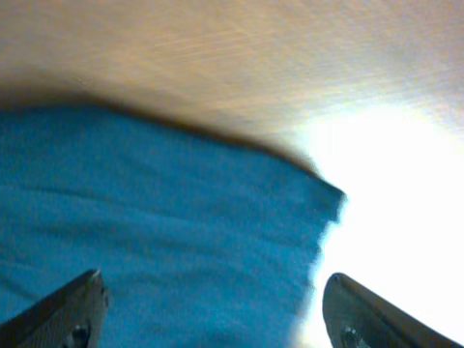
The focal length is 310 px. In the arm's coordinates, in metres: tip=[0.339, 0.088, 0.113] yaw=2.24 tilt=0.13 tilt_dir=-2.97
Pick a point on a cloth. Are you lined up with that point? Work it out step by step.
Cloth: pixel (58, 191)
Where the gripper would land: (203, 168)
Offset right in the picture ≈ -0.093 m
Offset up in the picture ≈ -0.011 m
Picture right, in the arm's axes = (cos(yaw), sin(yaw)) = (cos(2.24), sin(2.24)) = (-0.620, 0.784)
Picture up, in the arm's axes = (-sin(yaw), cos(yaw)) = (-0.784, -0.620)
Move = offset right * picture right + offset up * picture up = -0.093 * (-0.620, 0.784) + (-0.011) * (-0.784, -0.620) = (0.066, -0.066) m
Target = tip + move = (0.339, 0.088) + (0.066, -0.066) = (0.405, 0.022) m
Distance to move = sqrt(0.066^2 + (-0.066)^2) = 0.093 m
Lined up (within 0.02 m)? 0.093 >= 0.02, so no
